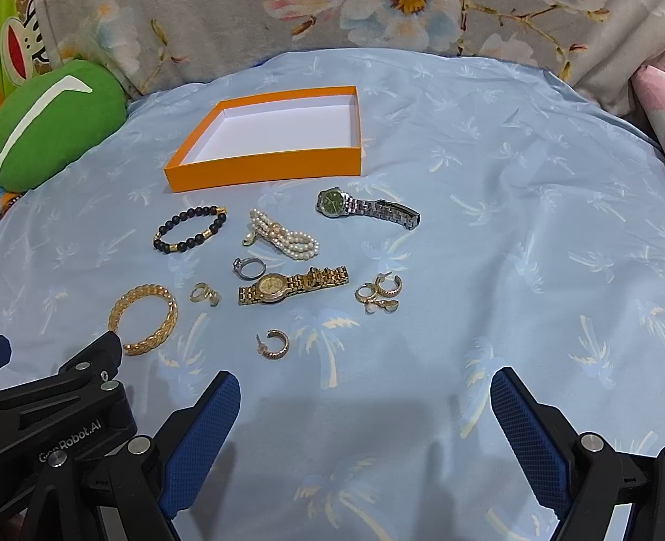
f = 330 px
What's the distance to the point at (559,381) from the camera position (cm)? 15.6 centimetres
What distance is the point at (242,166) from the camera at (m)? 0.313 metres
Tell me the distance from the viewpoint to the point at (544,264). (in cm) 22.2 centimetres
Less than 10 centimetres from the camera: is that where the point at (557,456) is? yes
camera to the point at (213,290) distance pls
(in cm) 22.8 centimetres
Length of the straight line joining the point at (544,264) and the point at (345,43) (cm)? 55.2 centimetres
